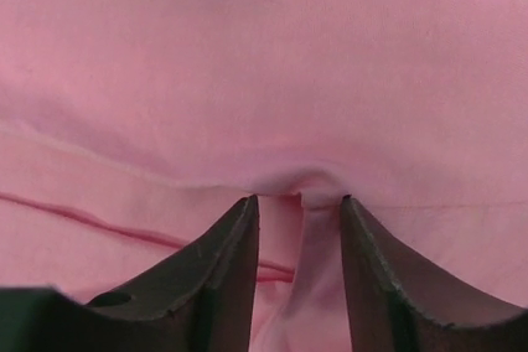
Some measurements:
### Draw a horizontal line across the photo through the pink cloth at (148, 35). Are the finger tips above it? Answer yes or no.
No.

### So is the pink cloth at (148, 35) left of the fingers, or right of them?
Left, that's it.

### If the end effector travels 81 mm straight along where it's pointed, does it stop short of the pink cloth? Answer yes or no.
no

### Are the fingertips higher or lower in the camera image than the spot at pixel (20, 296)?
In the camera image, the fingertips appear higher than the spot at pixel (20, 296).

